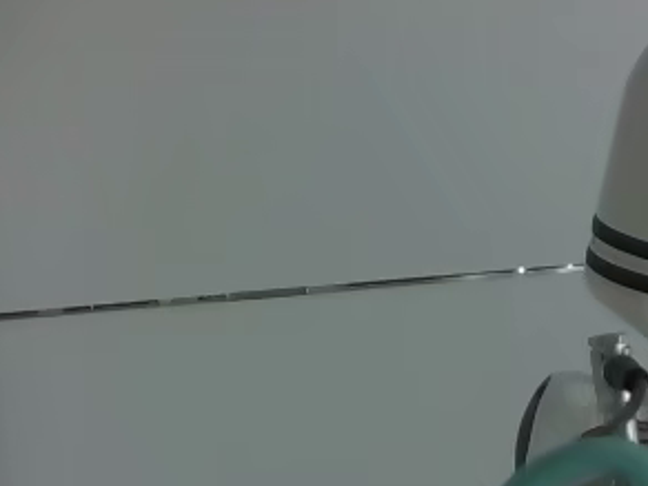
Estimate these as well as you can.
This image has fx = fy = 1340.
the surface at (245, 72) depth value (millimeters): 761
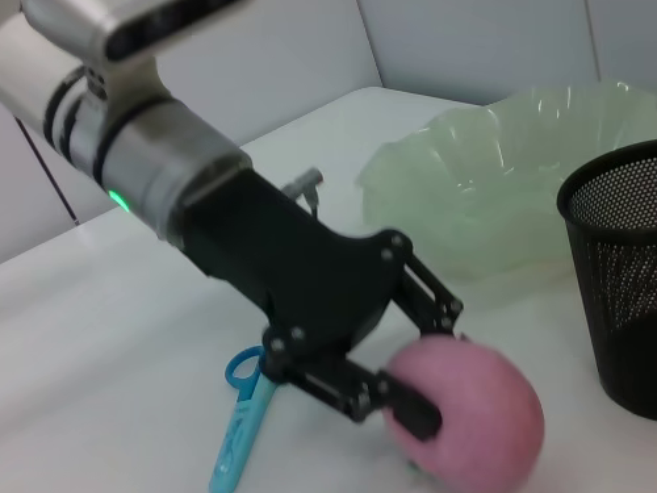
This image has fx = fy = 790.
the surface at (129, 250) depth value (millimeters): 762
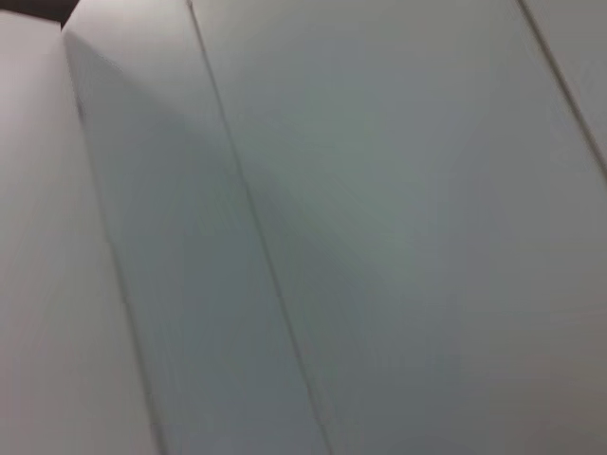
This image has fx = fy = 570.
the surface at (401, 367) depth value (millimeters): 599
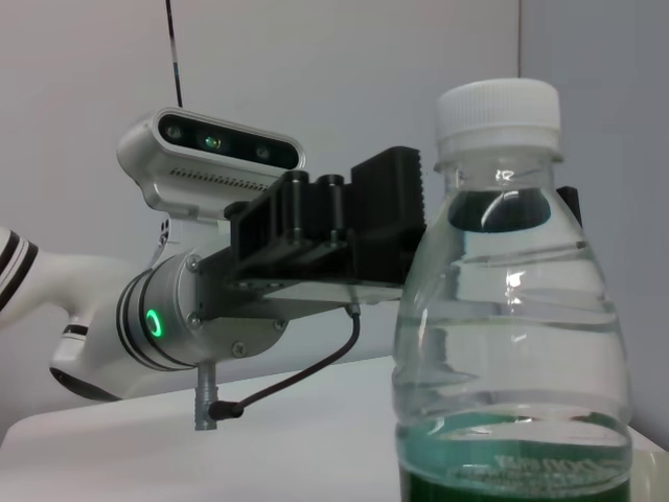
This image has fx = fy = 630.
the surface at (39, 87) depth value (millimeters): 638
